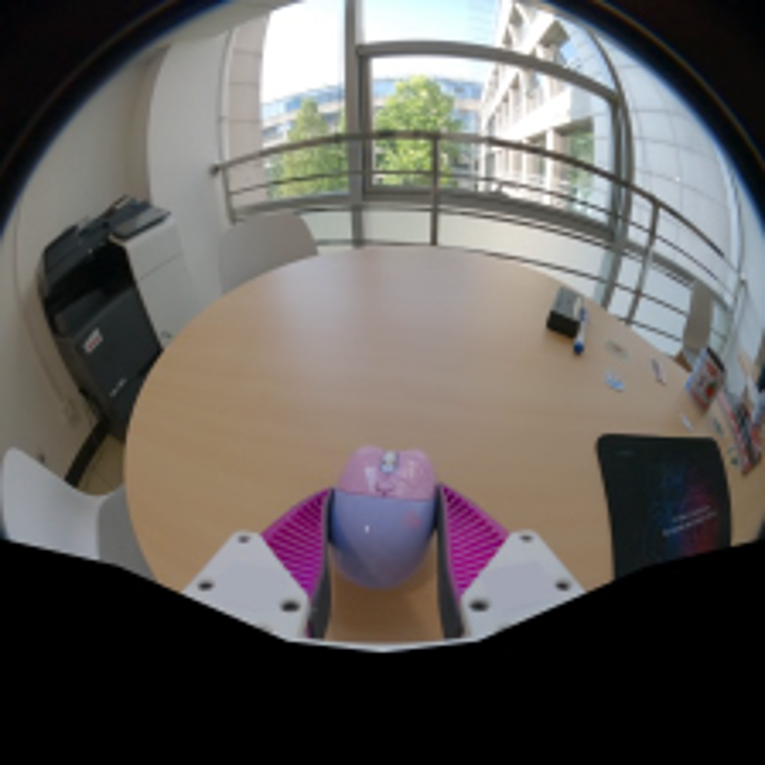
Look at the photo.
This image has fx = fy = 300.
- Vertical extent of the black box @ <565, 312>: 33 mm
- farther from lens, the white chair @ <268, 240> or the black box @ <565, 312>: the white chair
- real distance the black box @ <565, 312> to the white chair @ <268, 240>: 944 mm
